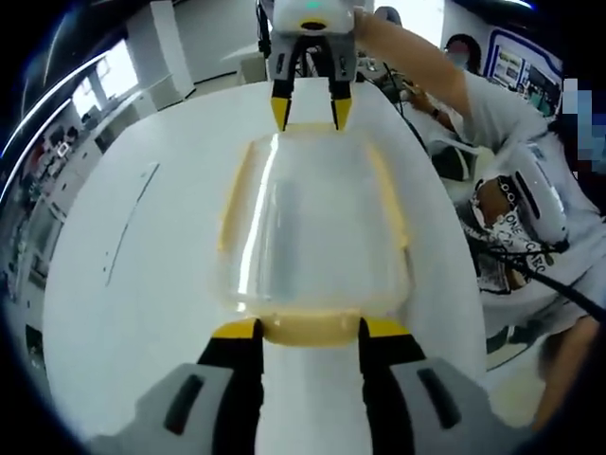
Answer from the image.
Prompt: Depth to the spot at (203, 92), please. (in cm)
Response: Around 291.1 cm.

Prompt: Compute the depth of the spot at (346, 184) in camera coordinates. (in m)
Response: I'd estimate 0.245 m.

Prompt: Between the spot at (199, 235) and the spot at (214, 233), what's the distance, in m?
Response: They're about 0.024 m apart.

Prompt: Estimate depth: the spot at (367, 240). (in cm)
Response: That's 20.6 cm.

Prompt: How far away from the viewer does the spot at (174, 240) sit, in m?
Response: 0.241 m or so.

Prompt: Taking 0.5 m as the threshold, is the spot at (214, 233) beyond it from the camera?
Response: nope

